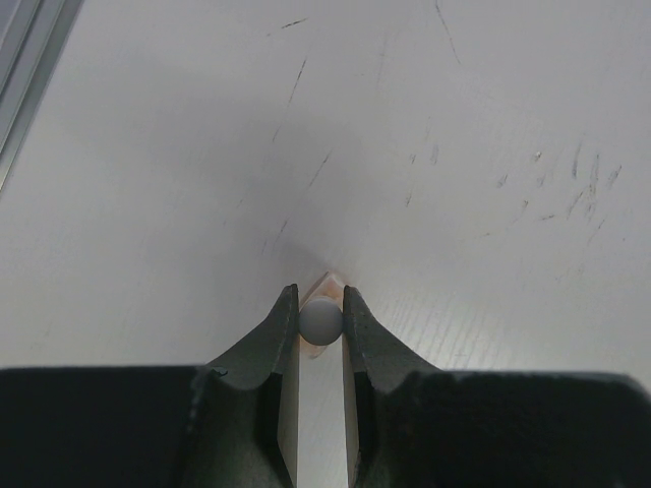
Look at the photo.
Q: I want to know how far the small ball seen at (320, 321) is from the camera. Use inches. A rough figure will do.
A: around 5 inches
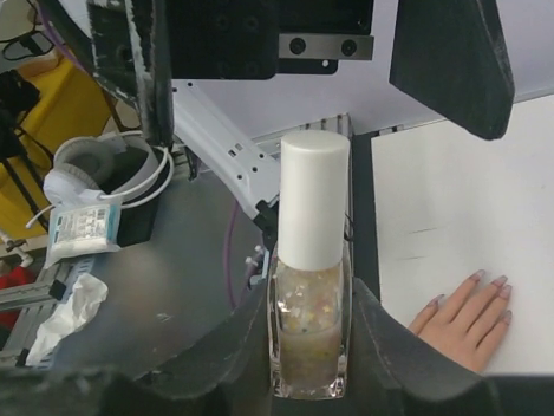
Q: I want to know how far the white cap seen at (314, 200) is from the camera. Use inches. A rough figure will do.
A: around 4 inches
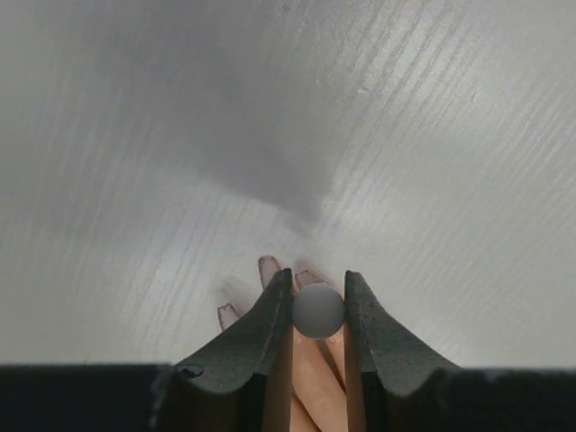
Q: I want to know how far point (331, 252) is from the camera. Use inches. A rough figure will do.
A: around 7 inches
